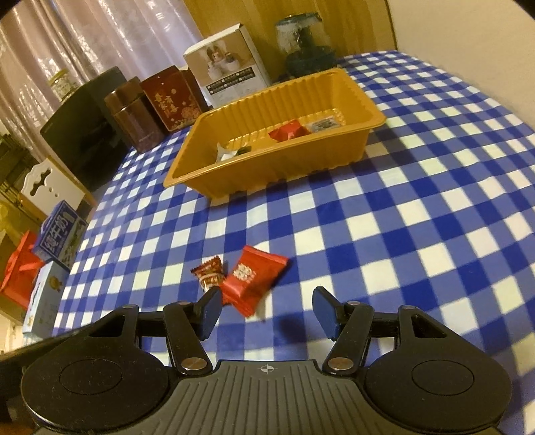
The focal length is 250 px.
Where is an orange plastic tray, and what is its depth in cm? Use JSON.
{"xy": [314, 97], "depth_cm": 37.2}
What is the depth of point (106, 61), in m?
1.031
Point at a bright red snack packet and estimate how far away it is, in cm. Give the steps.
Location: (257, 269)
Opposite edges: (232, 304), (267, 252)
Size in the image = √((267 - 232)² + (304 - 252)²) = 63 px
Actual size ≈ 5.8 cm
Distance = focal length · actual size / size in the image = 250 · 5.8 / 63 = 23.0 cm
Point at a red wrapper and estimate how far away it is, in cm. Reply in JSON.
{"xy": [290, 130], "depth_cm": 32.0}
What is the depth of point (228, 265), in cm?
26.2
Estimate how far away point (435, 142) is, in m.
0.256
